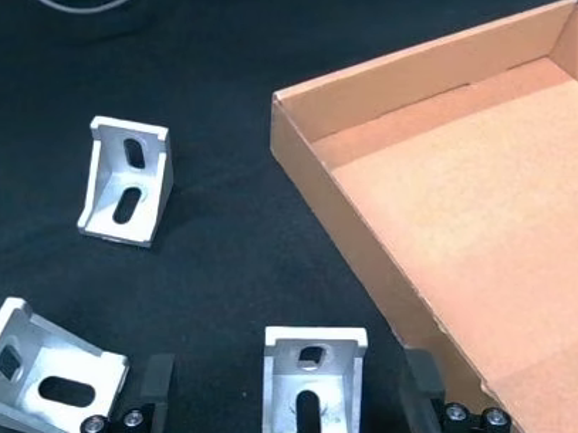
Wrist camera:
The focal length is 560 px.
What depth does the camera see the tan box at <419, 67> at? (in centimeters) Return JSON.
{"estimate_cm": 30.0}
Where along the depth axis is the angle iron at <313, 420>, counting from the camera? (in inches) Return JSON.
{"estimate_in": 8.2}
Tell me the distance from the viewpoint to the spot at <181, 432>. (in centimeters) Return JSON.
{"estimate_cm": 21.1}
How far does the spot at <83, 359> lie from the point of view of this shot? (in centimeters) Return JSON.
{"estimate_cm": 21.4}
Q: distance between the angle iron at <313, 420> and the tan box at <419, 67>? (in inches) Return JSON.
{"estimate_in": 7.4}
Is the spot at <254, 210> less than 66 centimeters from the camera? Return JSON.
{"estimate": true}
